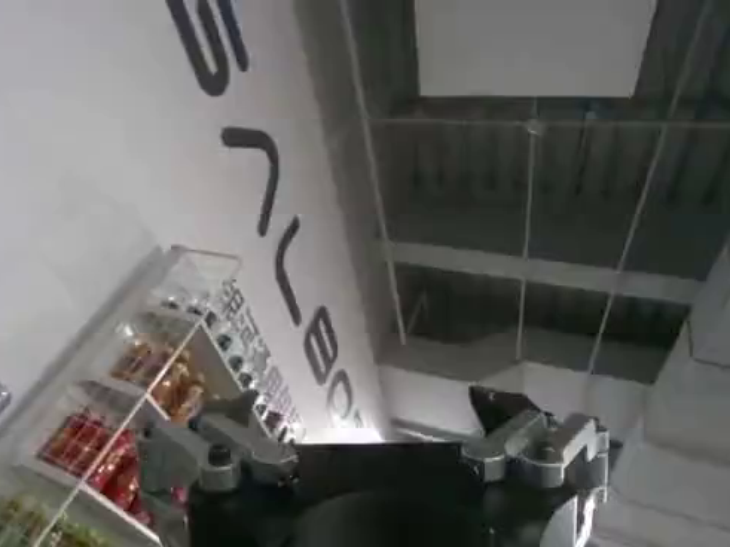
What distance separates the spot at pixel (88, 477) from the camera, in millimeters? 1525 mm
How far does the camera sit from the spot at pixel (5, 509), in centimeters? 147.9 cm
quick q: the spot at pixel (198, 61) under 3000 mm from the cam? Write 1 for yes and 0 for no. 1
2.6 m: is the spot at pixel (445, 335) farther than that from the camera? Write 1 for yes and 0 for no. 1
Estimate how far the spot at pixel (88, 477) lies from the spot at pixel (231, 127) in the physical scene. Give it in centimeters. 180.2 cm
